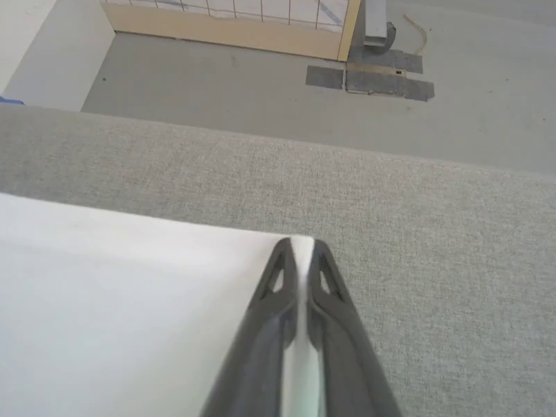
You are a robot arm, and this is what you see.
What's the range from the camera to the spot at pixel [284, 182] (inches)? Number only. 7.2
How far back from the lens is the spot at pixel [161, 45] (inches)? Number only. 27.0
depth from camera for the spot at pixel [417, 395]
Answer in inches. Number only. 5.0
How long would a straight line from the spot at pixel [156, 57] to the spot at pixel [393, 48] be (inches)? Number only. 18.6
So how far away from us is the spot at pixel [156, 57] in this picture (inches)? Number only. 26.5
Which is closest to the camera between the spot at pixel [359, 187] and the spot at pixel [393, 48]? spot at pixel [359, 187]
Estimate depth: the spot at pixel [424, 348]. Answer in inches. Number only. 5.4
